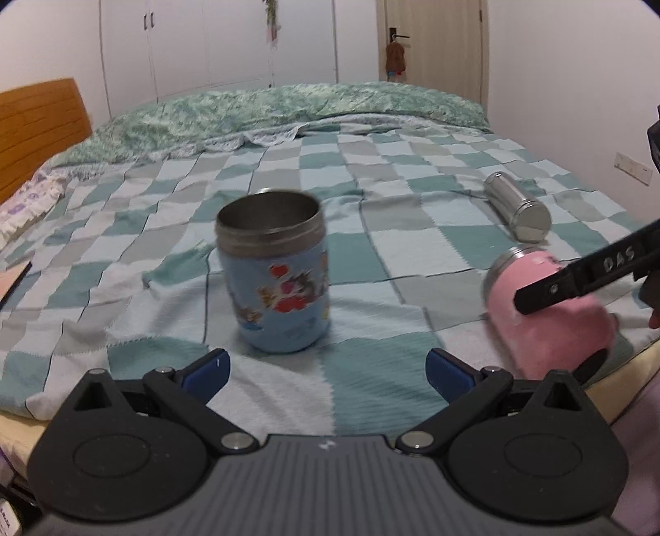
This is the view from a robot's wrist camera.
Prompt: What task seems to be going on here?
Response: Handling cups on a bed

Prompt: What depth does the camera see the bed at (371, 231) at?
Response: about 16.0 inches

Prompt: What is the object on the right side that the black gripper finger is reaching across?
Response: It is a pink cup-like container with a metal rim, tipped over on its side.

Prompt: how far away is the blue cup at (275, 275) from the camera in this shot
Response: about 7.8 inches

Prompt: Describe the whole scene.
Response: A bed with a green, grey and white checked cover fills most of a bedroom with white cupboards and a wooden door at the back. A blue cartoon cup stands on the bed, while a pink container and a silver cylinder lie tipped to the right. Black gripper parts show at the bottom and at the right edge.

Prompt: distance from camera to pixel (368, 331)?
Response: about 10.4 inches

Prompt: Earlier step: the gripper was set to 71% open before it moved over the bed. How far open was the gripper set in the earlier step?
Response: 71% open

